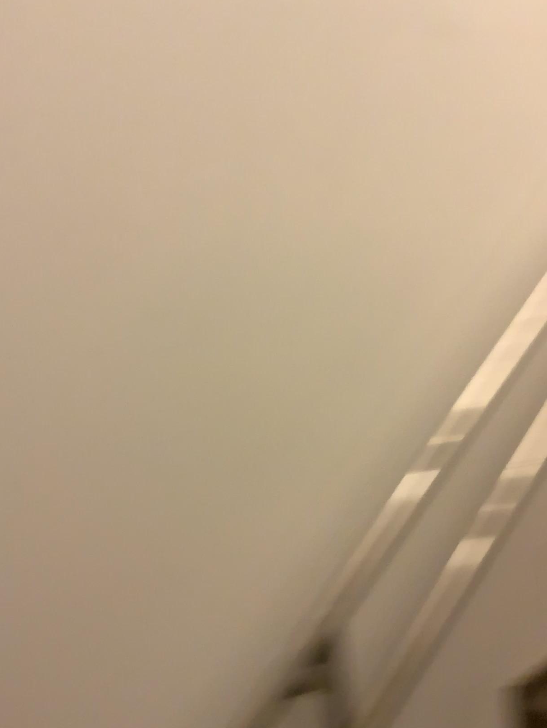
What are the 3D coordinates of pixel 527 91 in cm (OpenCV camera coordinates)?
(45, -49, 127)

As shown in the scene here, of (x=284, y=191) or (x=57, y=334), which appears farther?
(x=284, y=191)

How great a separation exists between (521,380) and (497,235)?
263 millimetres

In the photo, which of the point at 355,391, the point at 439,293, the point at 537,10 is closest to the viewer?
the point at 355,391

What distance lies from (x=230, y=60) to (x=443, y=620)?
0.93m

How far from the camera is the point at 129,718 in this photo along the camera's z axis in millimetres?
897

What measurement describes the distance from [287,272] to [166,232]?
7.4 inches

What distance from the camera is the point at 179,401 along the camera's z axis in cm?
91

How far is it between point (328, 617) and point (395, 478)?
0.23m

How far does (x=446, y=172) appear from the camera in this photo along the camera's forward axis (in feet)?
3.84

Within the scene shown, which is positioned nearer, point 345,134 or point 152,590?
point 152,590

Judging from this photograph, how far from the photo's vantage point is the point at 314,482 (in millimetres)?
1042

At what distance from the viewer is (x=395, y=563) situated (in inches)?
44.8

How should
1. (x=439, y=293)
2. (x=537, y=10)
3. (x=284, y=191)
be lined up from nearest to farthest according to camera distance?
(x=284, y=191) → (x=439, y=293) → (x=537, y=10)

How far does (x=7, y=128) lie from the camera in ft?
2.57

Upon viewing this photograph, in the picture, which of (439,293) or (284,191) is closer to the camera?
(284,191)

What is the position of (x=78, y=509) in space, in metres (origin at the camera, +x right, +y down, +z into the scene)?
(-0.23, 0.17, 0.85)

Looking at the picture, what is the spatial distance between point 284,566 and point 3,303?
0.52 metres

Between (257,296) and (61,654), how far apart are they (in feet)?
1.65

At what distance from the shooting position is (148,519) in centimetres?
90

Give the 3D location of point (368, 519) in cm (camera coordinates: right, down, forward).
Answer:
(15, 24, 110)

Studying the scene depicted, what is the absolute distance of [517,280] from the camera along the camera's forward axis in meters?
1.28

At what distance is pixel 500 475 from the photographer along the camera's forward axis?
127 cm
